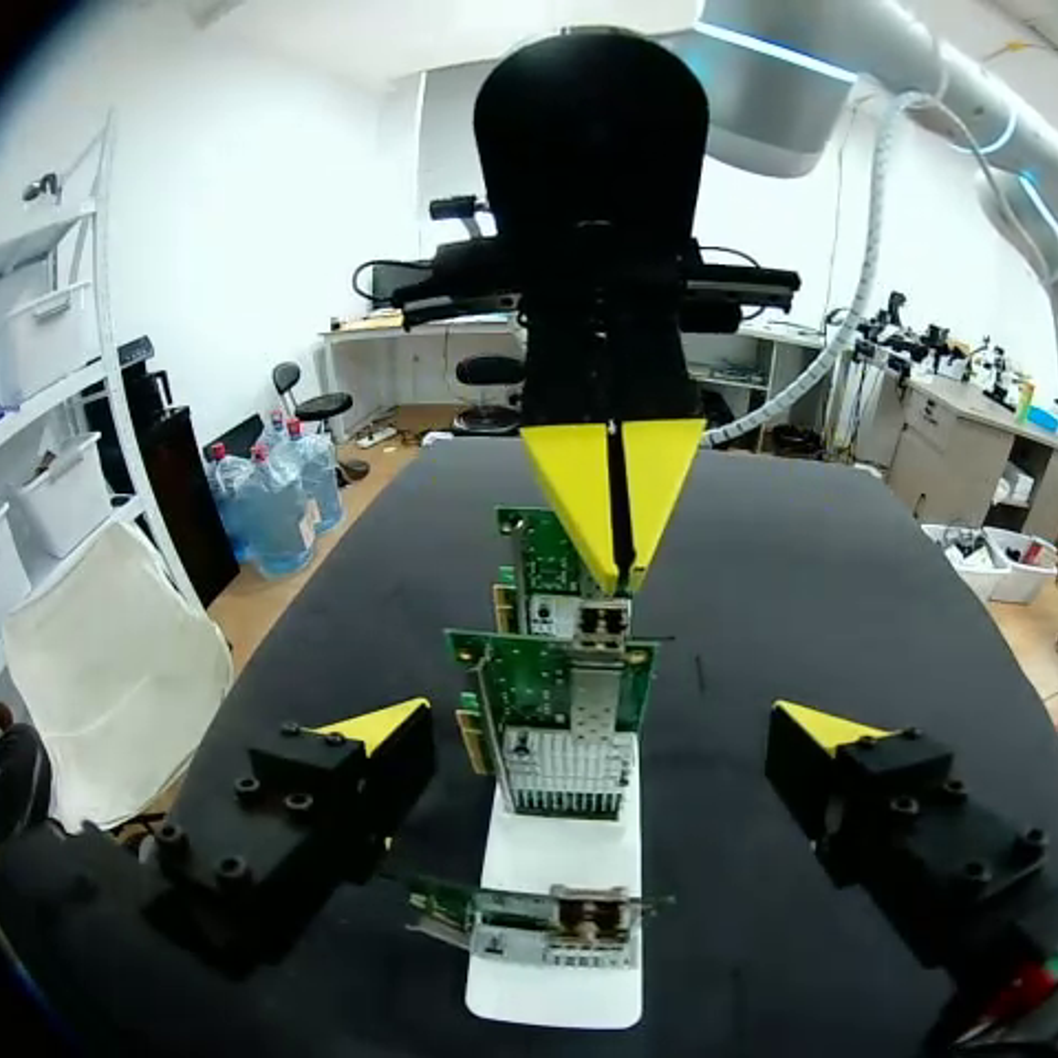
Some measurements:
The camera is 25 centimetres above the work surface.
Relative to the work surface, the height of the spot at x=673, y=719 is 0 centimetres.
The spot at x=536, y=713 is 11 centimetres above the work surface.
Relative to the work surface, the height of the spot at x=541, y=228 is 26 centimetres.
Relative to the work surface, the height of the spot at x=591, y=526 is 19 centimetres.
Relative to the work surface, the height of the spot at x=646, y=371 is 22 centimetres.
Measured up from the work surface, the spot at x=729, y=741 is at 0 centimetres.
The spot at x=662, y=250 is 26 centimetres above the work surface.
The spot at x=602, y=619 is 16 centimetres above the work surface.
